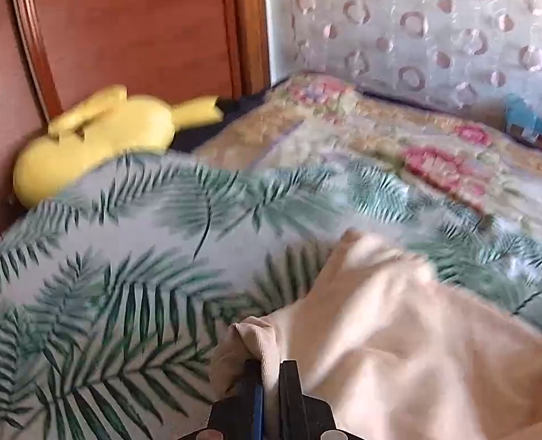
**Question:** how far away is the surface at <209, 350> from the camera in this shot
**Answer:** about 0.17 m

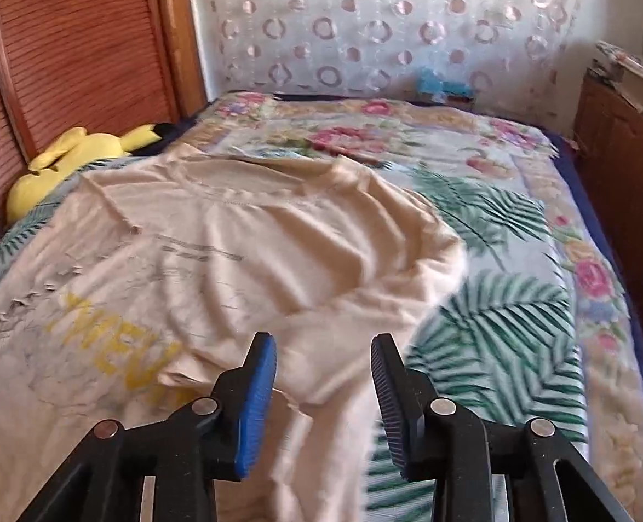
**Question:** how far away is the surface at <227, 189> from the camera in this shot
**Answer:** about 0.36 m

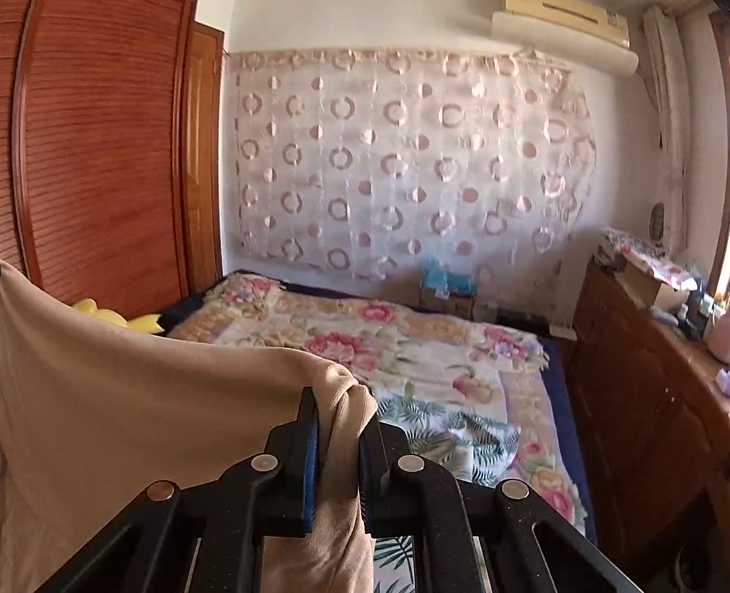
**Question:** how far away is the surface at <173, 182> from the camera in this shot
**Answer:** about 1.14 m

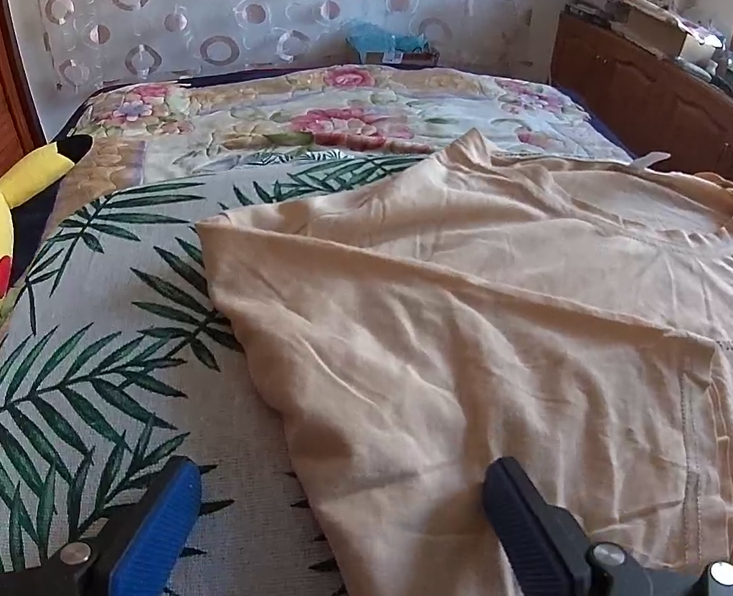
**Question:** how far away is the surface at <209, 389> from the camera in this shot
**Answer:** about 0.13 m

